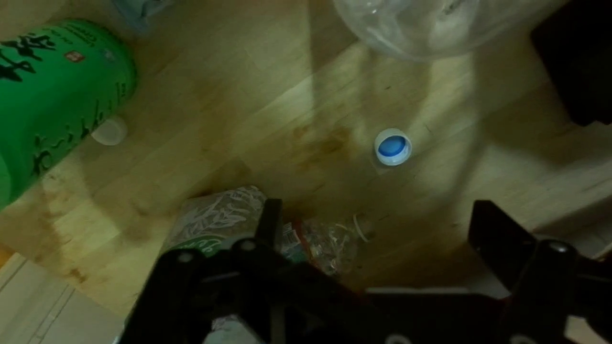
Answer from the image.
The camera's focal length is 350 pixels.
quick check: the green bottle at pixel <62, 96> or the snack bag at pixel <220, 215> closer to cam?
The green bottle is the nearer one.
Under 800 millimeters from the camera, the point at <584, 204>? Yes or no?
Yes
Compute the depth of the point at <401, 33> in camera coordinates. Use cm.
That's 26.4 centimeters.
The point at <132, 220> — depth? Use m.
I'd estimate 0.349 meters.
